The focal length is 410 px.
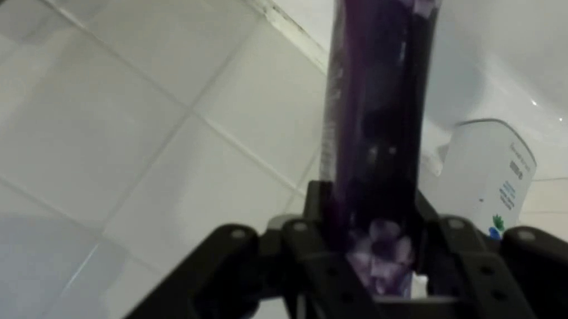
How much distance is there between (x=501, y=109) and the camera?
1.067ft

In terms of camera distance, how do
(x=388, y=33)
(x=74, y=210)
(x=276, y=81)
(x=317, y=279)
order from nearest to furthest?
1. (x=317, y=279)
2. (x=388, y=33)
3. (x=74, y=210)
4. (x=276, y=81)

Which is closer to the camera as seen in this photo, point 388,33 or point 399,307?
point 399,307

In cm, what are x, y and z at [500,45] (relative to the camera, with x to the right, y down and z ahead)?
(15.0, -7.9, 28.3)

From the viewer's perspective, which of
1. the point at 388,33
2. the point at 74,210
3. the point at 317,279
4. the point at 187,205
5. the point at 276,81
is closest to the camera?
the point at 317,279

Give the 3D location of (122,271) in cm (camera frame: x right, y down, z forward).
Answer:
(-10.9, 7.6, 27.7)

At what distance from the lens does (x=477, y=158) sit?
12.42 inches

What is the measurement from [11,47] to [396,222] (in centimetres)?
27.6

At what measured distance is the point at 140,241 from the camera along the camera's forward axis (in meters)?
0.28

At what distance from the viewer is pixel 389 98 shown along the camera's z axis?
0.14 m

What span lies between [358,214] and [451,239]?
1.23 inches

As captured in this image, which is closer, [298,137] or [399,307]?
[399,307]

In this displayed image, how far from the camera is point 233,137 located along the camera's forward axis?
0.33 m

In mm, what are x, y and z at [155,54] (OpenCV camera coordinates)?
(-97, -79, 308)

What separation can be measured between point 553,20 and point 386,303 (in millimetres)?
244

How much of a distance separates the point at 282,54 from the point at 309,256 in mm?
279

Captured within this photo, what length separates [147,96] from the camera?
11.84 inches

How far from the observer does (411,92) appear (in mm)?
136

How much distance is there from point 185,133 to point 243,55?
84 millimetres

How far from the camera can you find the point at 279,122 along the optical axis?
34.7cm

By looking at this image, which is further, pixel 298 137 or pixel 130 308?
pixel 298 137

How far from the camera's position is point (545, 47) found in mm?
268

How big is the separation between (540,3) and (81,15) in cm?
30.5
